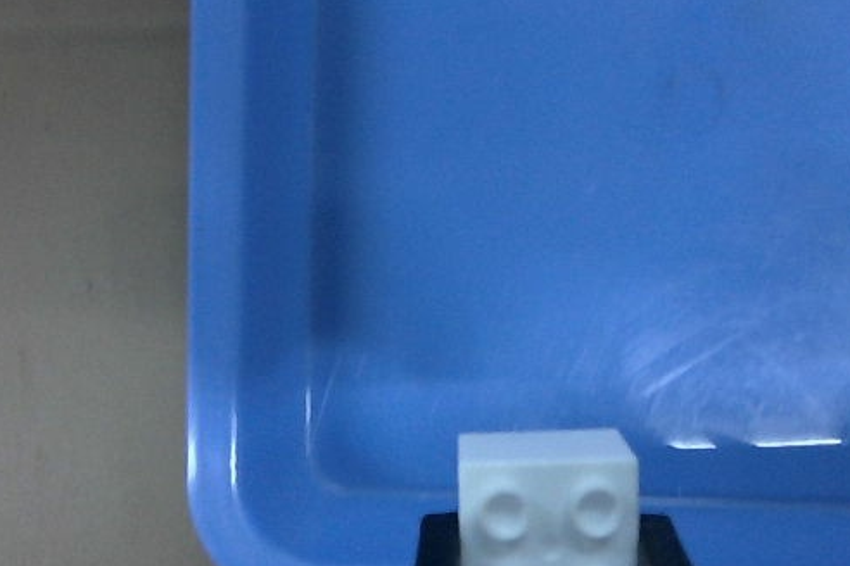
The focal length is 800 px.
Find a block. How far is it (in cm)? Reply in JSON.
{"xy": [546, 497], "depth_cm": 14.6}
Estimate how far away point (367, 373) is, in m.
0.233
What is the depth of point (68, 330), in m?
0.235
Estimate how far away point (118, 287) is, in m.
0.234
